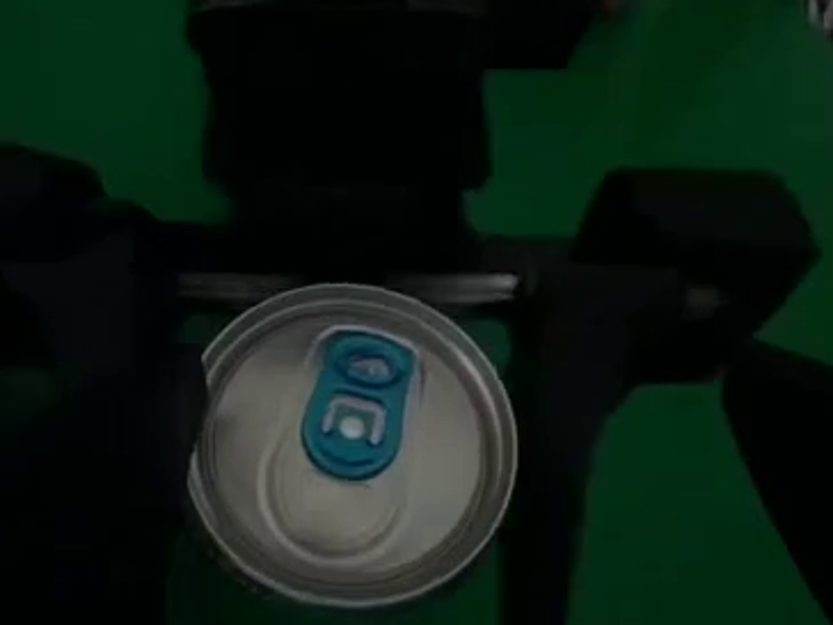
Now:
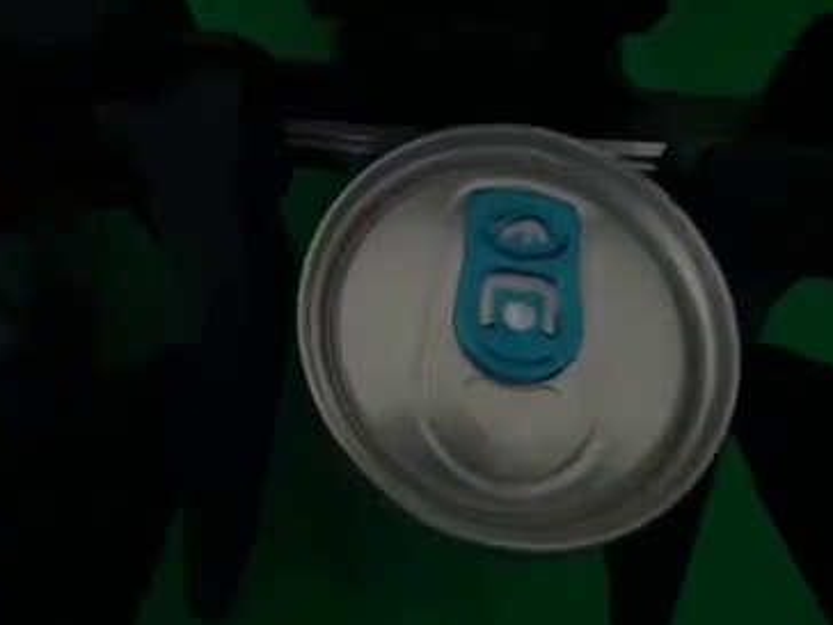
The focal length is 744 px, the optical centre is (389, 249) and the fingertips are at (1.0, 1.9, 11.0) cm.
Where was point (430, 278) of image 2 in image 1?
[288, 400]
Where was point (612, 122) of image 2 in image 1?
[467, 260]
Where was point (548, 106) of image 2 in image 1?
[405, 251]
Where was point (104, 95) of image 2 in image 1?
[18, 259]
